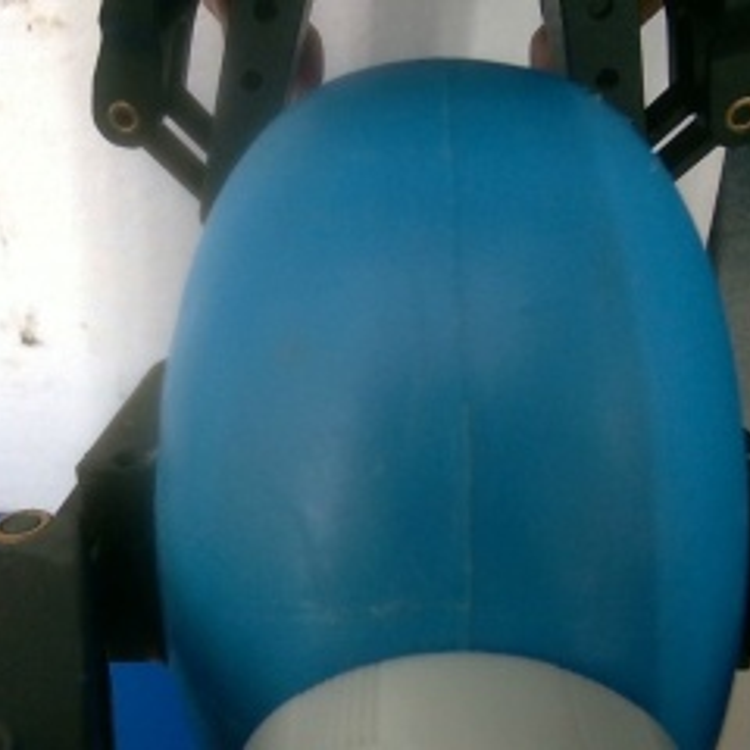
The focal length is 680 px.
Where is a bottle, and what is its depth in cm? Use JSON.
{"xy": [448, 389], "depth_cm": 6.3}
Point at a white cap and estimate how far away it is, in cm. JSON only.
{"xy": [457, 707], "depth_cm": 5.4}
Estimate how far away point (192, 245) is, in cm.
25.2
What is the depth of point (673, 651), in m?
0.062
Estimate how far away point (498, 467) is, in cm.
6.2
